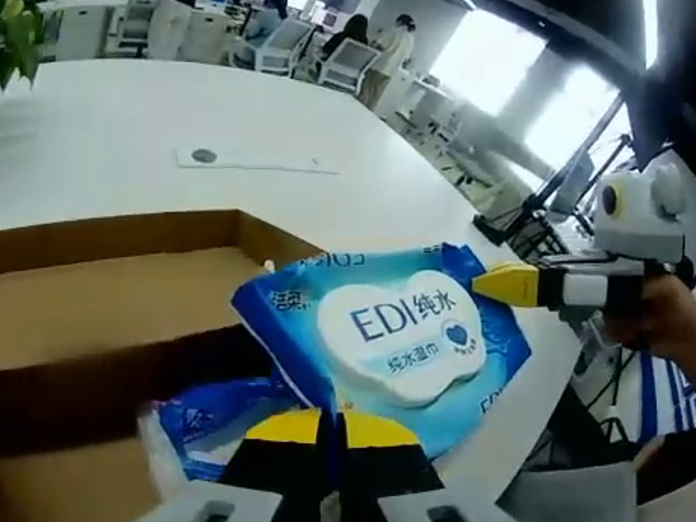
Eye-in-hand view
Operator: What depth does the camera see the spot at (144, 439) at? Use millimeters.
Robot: The camera is 153 mm from the spot at (144, 439).
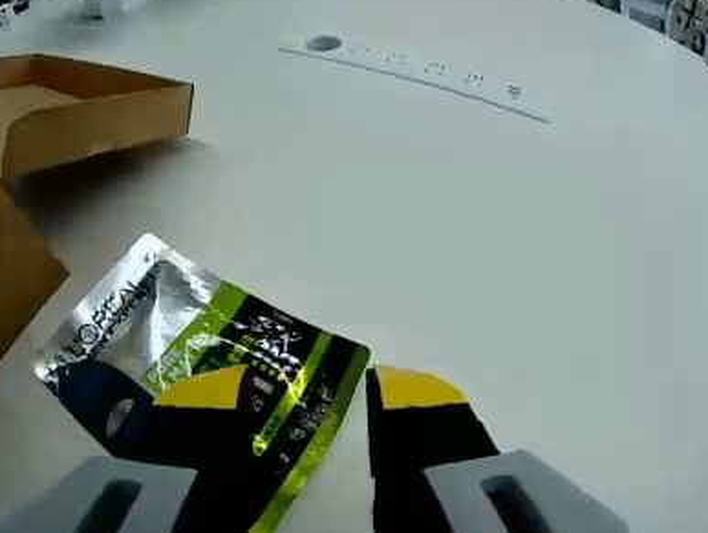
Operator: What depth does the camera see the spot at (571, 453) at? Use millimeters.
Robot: The camera is 163 mm from the spot at (571, 453).
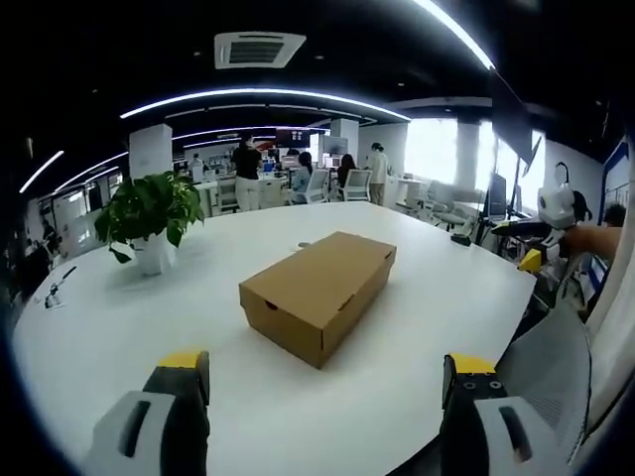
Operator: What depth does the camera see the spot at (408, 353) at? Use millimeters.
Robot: The camera is 297 mm from the spot at (408, 353).
